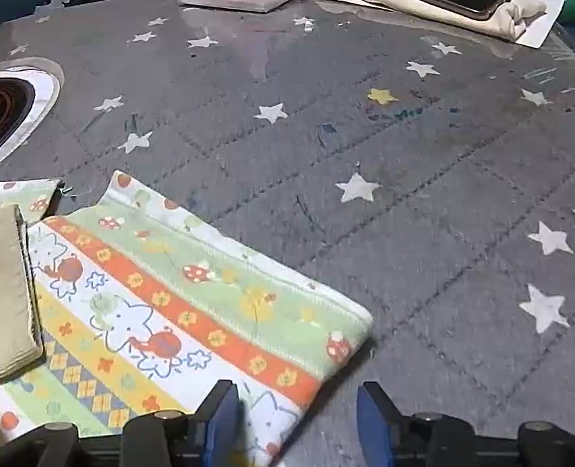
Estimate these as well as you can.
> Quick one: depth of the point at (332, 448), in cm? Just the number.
15.5
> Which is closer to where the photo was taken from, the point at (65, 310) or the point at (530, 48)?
point at (65, 310)
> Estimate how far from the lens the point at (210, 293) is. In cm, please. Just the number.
20.0
